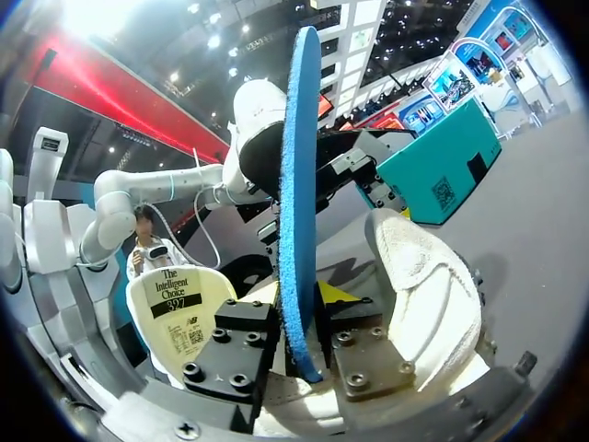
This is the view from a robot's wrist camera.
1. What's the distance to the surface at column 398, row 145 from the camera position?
about 247.9 centimetres
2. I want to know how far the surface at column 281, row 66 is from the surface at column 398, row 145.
about 460.9 centimetres
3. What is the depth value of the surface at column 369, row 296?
about 24.1 centimetres
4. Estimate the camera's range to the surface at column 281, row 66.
about 475.2 centimetres
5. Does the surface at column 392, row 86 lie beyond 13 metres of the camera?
no
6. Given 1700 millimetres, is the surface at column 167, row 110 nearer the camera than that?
no
